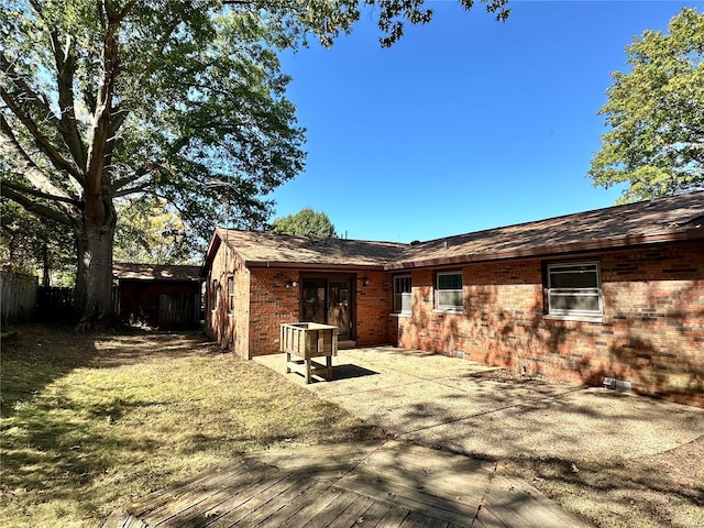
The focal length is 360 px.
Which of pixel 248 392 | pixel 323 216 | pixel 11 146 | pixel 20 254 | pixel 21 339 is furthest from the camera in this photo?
pixel 323 216

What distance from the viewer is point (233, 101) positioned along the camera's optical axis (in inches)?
599

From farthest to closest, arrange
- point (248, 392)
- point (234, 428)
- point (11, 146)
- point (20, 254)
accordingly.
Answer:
1. point (20, 254)
2. point (11, 146)
3. point (248, 392)
4. point (234, 428)

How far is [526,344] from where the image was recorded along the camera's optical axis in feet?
26.0

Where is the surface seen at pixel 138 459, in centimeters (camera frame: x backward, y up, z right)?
(-388, -212, -233)

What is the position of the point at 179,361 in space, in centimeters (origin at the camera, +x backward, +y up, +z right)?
(-947, -258, -456)

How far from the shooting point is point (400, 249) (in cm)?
1533

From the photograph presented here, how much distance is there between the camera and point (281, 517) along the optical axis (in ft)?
9.04

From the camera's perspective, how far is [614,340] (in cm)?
646

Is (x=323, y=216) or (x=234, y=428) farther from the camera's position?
(x=323, y=216)

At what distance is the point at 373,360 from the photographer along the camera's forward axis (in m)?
9.55

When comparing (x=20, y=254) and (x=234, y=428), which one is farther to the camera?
(x=20, y=254)

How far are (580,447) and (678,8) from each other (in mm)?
22771

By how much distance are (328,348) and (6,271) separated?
13755 mm

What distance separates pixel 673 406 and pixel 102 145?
16814 millimetres

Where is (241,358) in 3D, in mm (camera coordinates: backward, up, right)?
(-10070, -2652, -3117)

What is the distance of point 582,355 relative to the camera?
693cm

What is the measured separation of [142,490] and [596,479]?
421cm

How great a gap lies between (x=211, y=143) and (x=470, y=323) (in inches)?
526

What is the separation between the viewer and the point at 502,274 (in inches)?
340

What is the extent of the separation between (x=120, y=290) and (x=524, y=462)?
2134cm

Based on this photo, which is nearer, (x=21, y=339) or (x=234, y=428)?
(x=234, y=428)

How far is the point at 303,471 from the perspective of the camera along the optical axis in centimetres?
352
